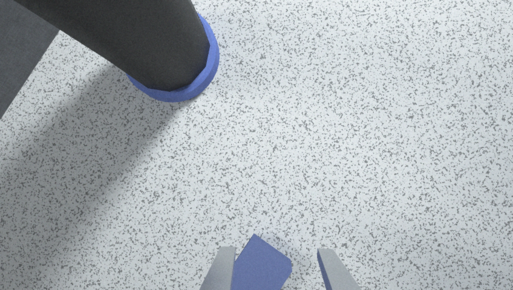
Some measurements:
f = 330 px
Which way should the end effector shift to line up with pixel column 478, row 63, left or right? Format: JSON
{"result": "right"}
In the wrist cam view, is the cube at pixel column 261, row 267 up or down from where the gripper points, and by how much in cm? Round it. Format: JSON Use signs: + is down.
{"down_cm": 7}
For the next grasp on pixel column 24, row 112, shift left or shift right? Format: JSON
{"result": "left"}
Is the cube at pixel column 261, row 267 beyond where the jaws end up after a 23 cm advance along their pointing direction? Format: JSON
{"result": false}
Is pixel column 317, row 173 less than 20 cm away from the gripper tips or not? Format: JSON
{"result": true}
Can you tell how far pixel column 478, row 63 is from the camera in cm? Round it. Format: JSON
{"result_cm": 30}
